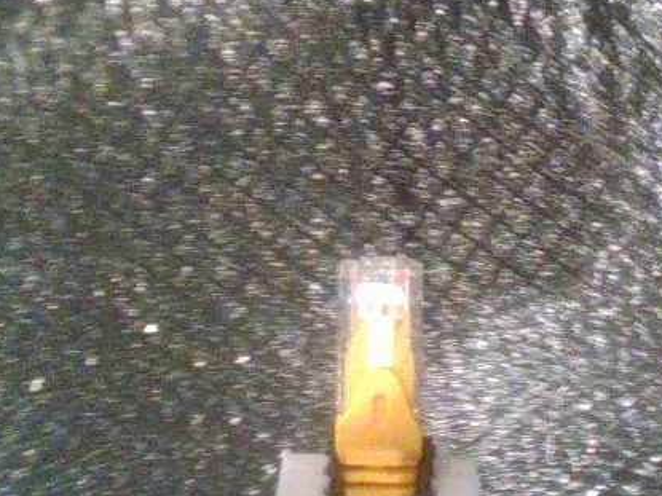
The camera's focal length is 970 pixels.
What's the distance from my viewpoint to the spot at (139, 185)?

27.8 cm.

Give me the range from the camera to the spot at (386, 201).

27.2 cm.

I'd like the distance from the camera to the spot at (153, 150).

27.5 cm.

